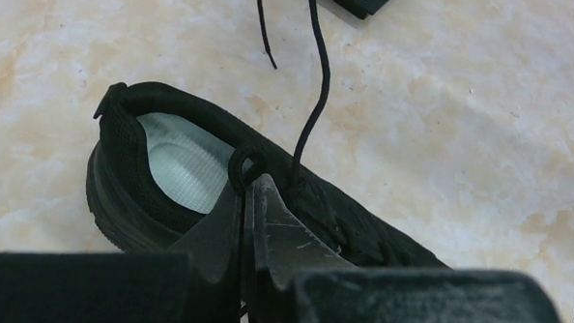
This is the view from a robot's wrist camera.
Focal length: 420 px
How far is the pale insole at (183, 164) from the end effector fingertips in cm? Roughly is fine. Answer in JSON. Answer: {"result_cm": 8}
